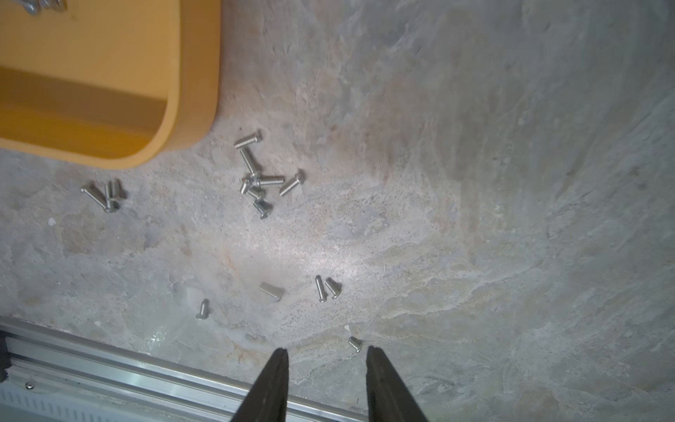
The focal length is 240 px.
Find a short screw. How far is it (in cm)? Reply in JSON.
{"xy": [317, 279], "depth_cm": 22.2}
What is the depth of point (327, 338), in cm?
24.4
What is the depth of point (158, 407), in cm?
29.0
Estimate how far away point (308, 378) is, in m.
0.26
